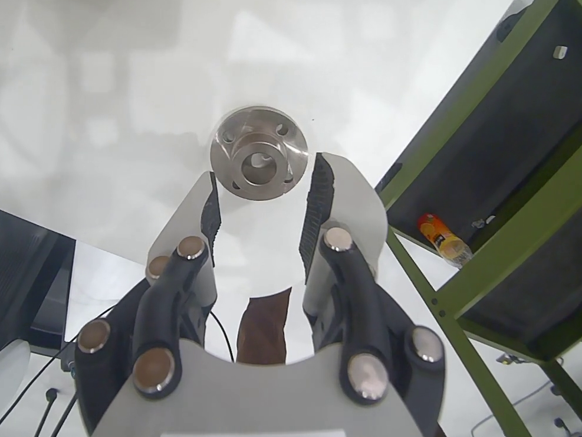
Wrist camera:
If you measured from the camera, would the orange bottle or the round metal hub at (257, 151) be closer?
the round metal hub
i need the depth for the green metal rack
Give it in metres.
0.381 meters
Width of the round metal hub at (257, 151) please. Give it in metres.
0.054 meters
